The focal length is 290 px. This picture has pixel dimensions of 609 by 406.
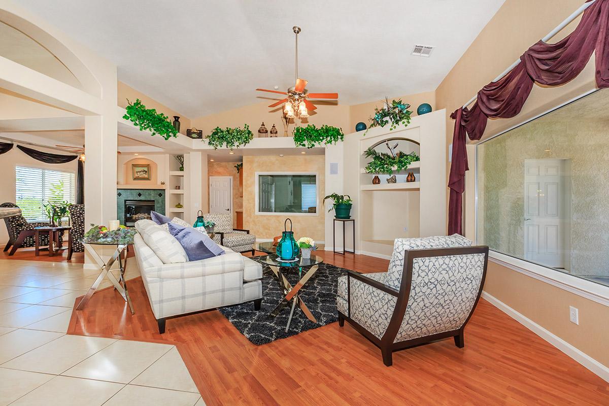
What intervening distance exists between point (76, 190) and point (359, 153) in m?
8.44

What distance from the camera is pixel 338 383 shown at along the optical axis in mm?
1960

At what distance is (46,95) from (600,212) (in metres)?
6.04

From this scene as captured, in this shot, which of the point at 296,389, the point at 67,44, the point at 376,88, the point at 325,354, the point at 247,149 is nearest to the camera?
the point at 296,389

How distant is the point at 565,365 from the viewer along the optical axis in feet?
7.21

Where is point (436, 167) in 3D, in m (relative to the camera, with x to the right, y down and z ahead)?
(2.27, -0.61, 4.99)

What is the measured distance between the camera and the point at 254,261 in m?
3.38

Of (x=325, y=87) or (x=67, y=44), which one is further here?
(x=325, y=87)

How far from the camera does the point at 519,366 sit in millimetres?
2193

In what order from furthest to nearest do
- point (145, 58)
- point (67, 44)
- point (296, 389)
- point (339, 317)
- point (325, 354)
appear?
1. point (145, 58)
2. point (67, 44)
3. point (339, 317)
4. point (325, 354)
5. point (296, 389)

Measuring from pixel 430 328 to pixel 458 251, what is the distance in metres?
0.65

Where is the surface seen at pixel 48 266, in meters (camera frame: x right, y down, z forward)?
(-4.50, 1.12, 5.10)

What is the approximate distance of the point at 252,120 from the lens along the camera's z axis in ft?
25.1

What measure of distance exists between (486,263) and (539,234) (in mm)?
1228

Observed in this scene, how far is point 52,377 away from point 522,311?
406 centimetres

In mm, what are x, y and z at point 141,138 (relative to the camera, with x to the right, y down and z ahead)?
(-3444, -1359, 6152)

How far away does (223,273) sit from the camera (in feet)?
9.46

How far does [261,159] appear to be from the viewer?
314 inches

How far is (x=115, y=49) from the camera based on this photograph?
444 cm

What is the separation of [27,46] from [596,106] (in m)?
7.02

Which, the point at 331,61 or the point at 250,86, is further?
the point at 250,86

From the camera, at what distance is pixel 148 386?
1.93 metres

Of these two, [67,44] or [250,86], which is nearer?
[67,44]
